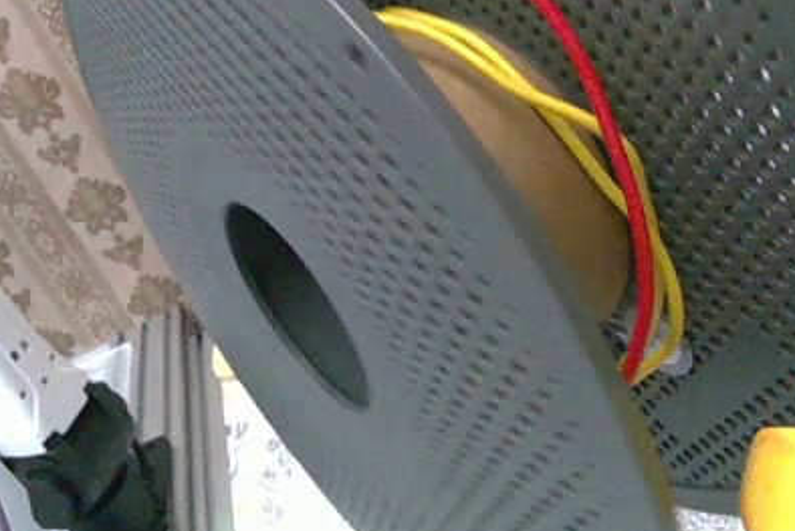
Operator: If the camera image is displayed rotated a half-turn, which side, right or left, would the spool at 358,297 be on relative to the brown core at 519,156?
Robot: Right.
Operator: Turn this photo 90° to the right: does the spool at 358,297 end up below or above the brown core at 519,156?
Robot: Above.
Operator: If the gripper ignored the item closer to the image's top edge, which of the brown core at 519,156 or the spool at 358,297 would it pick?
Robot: The spool.
